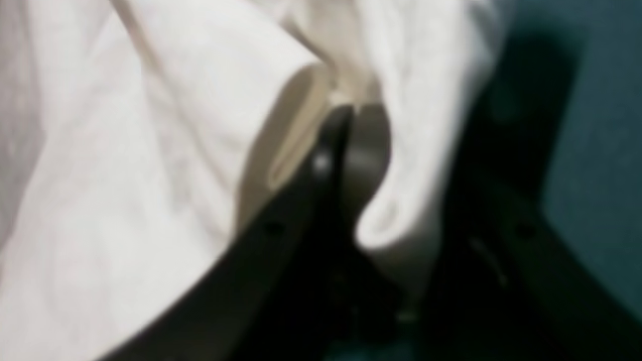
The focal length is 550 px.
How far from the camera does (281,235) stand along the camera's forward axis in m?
0.083

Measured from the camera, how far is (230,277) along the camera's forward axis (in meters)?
0.074

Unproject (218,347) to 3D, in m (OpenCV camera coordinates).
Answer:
(-0.011, 0.018, 0.061)

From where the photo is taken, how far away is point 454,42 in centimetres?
8.9

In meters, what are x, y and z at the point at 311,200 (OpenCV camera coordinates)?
(-0.001, 0.003, 0.090)

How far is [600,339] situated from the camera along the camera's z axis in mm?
58

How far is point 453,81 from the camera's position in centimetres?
8.9

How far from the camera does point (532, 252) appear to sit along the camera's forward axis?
74 millimetres

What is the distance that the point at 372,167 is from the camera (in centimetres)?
9.5

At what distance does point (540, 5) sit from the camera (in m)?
0.121

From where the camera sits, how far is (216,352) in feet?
0.198
